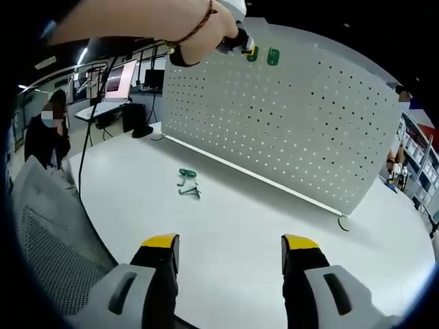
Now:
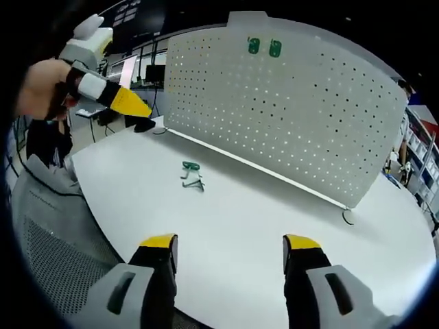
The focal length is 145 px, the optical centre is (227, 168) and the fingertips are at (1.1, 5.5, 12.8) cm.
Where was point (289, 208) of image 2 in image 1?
[284, 215]
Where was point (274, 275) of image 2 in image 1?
[271, 280]
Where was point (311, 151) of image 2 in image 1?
[307, 159]
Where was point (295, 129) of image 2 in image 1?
[291, 137]
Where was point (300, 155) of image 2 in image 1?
[296, 163]
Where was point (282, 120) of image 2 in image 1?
[278, 128]
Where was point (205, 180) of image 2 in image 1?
[201, 188]
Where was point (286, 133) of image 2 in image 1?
[282, 142]
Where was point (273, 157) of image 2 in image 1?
[269, 165]
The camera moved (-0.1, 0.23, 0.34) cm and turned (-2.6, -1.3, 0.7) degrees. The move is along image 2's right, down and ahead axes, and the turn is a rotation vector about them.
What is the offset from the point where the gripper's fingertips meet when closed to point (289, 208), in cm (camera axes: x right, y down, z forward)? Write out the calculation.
In image 1: (284, 215)
Lens distortion: small
Corrected for the turn = (284, 215) rotated by (2.6, 1.3, -0.7) degrees = (288, 208)
Shift in x = 288 - 289 = -1 px, too small to triangulate
Depth by eye ≈ 29.1 cm
Right of the camera ≈ 13.7 cm
Down from the camera ≈ 8.8 cm
From the fingertips = (right, down, depth) - fingertips = (13.7, 8.8, 29.1) - (1.1, 5.5, 12.8) = (12.6, 3.3, 16.3) cm
If I closed now, would that point be between the fingertips? no
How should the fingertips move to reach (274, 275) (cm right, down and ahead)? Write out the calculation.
In image 1: (271, 280)
Lens distortion: too large to triangulate
Depth by eye ≈ 16.8 cm
Right of the camera ≈ 7.0 cm
Down from the camera ≈ 16.2 cm
From the fingertips = (right, down, depth) - fingertips = (7.0, 16.2, 16.8) - (1.1, 5.5, 12.8) = (5.9, 10.7, 4.0) cm
If I closed now, would that point be between the fingertips? no
